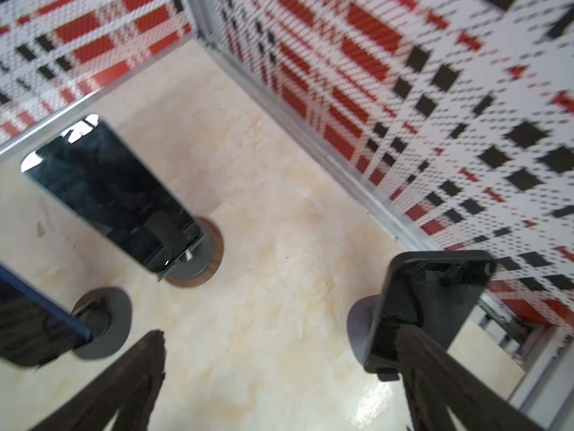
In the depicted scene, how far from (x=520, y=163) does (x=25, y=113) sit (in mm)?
715

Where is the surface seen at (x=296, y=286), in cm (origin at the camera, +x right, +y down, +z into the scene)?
(1.3, 8.7, 32.3)

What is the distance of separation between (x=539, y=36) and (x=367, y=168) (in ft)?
0.812

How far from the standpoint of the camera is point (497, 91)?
19.9 centimetres

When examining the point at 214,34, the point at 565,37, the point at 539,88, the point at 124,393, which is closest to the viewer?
the point at 124,393

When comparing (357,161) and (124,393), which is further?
(357,161)

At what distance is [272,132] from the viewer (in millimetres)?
393

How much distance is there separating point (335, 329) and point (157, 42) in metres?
0.574

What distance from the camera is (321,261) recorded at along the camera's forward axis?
33.2cm

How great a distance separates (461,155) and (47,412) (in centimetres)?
54.6

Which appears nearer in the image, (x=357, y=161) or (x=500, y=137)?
(x=500, y=137)

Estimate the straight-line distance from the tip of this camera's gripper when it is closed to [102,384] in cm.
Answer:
5.6

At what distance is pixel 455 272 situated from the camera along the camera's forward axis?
0.167 meters

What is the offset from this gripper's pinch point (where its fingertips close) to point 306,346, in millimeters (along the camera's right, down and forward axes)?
(27, 103, 207)

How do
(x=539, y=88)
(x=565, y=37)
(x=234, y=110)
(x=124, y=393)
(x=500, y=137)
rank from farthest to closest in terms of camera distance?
(x=234, y=110), (x=500, y=137), (x=539, y=88), (x=565, y=37), (x=124, y=393)

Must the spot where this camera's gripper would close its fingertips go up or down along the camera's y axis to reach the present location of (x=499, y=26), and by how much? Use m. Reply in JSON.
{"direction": "up", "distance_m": 0.175}

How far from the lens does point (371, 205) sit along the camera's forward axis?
1.272 feet

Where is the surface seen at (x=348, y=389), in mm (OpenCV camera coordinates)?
(72, 190, 289)

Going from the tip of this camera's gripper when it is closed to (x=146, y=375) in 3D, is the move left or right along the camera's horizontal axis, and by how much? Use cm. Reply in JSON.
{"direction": "left", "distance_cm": 4.6}

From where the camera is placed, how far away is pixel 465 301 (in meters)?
0.183

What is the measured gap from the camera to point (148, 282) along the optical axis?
1.068 feet

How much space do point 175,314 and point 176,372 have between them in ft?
0.204

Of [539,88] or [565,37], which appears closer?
[565,37]

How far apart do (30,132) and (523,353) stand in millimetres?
812

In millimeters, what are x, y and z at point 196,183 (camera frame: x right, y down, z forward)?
(-139, -46, 368)

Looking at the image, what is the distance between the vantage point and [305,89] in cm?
39.7

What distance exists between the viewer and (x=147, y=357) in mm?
83
